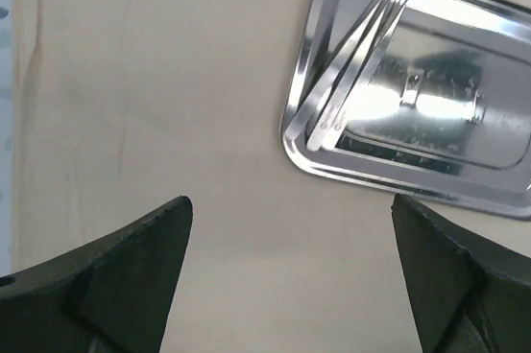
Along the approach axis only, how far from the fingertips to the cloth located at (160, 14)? Close to 15.3cm.
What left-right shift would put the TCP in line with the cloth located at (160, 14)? About 9.5cm to the left, I think.
